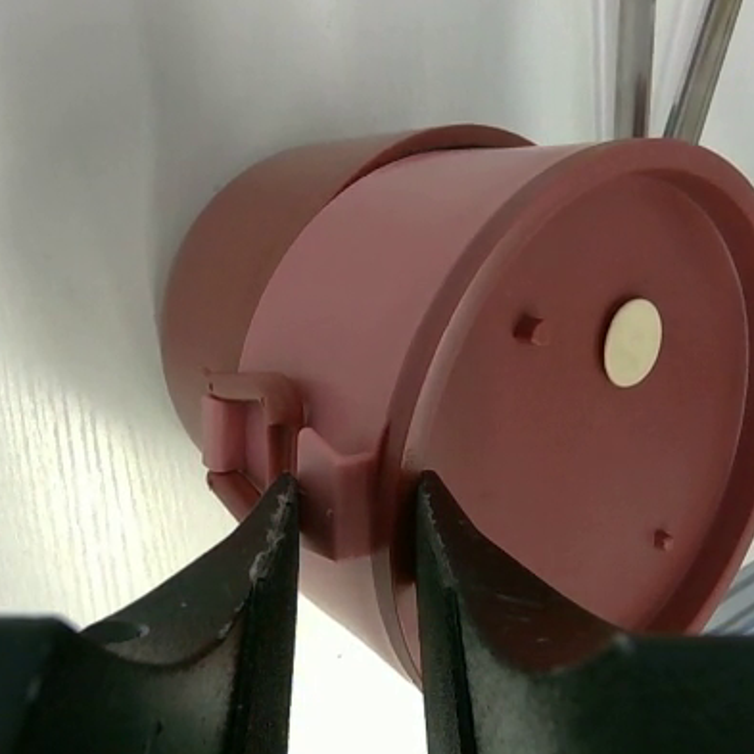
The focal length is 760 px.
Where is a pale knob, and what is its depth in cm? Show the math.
Pixel: (634, 342)
Edges: (634, 300), (634, 384)
Span in pixels = 384 − 300 = 84 px
Physical span ≈ 2.1 cm
Distance from the camera = focal length × physical span / span in pixels = 760 × 2.1 / 84 = 19.0 cm
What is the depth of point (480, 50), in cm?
33.5
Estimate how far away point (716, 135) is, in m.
0.452
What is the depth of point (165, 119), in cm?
26.3
